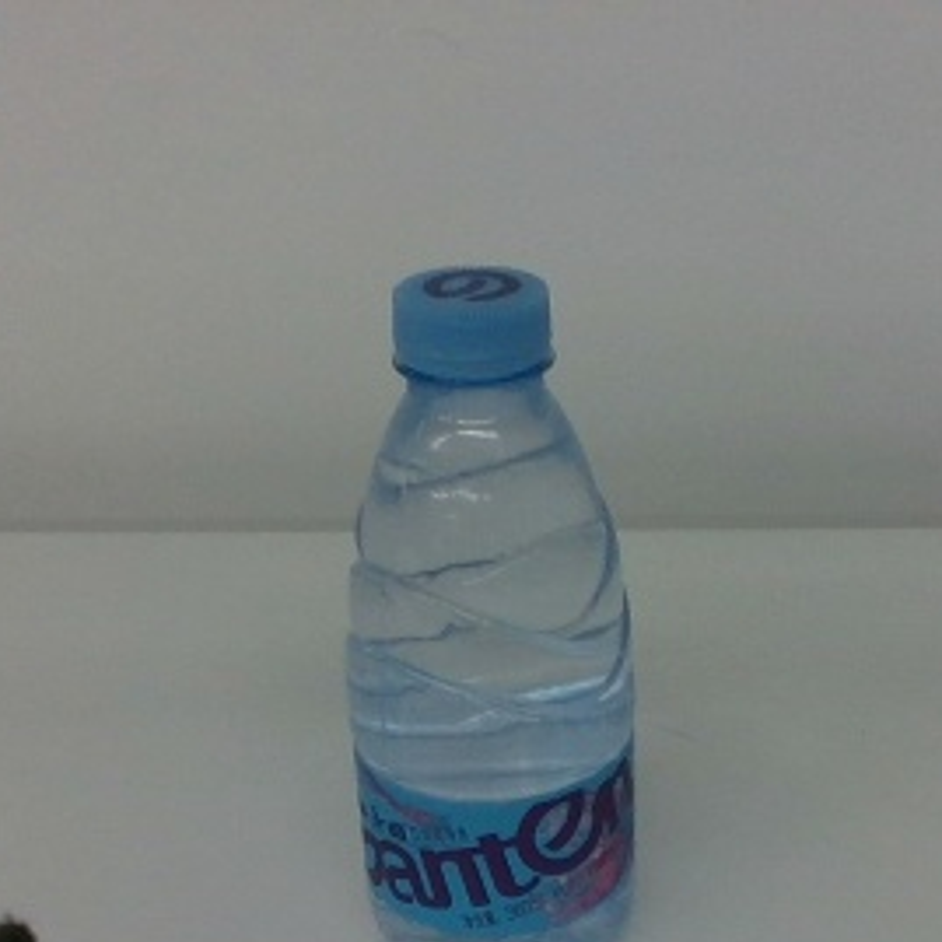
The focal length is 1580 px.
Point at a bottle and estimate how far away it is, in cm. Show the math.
Position in the image: (492, 695)
Endpoints: (351, 630), (628, 630)
Apparent span = 628 - 351 = 277 px
Physical span ≈ 5.8 cm
Distance from the camera = focal length * physical span / apparent span = 1580 * 5.8 / 277 = 33.1 cm
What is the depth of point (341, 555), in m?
0.576
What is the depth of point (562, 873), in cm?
34.2
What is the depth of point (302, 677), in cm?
50.1
